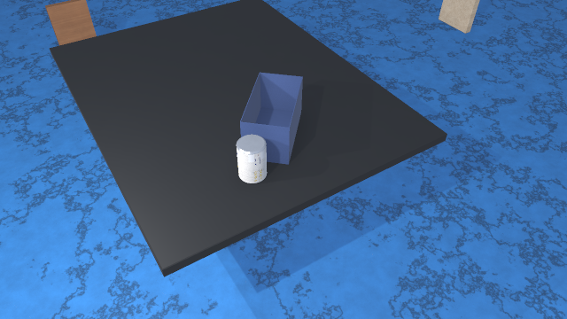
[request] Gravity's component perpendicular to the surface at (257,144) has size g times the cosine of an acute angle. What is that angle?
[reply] 1 degree.
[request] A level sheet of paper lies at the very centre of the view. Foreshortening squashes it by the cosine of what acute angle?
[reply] 47 degrees.
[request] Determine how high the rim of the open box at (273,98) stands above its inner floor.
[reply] 12.5cm.
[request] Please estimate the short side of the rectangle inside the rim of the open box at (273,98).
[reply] 12.4cm.
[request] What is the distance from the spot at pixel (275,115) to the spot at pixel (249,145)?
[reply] 29.0cm.
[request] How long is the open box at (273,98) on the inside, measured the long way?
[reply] 23.4cm.
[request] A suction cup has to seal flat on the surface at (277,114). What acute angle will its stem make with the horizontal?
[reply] 90 degrees.
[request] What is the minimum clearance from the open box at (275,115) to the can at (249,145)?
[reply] 1.8cm.
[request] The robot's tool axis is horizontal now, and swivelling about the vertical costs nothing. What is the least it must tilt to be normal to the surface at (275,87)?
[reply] 0 degrees.
